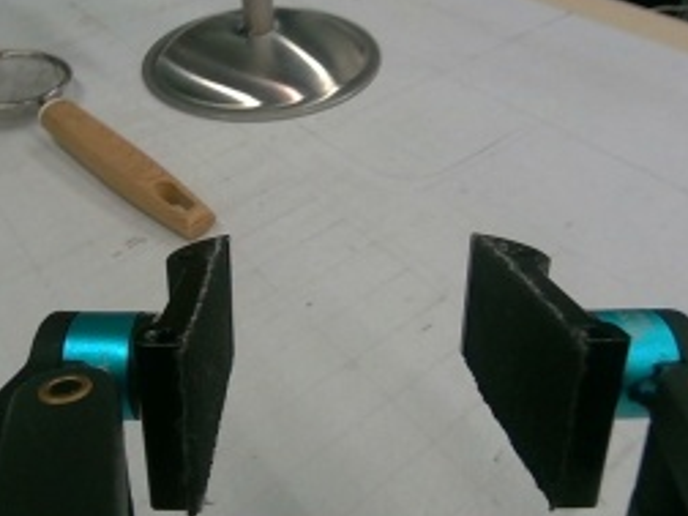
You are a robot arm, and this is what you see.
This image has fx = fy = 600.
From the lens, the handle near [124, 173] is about 26.2 centimeters away.
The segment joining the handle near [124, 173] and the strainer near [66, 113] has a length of 5.9 centimeters.
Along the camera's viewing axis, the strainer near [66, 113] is 28.8 centimeters out.
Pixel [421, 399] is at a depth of 20.2 centimeters.
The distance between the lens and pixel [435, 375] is 20.9 centimeters.
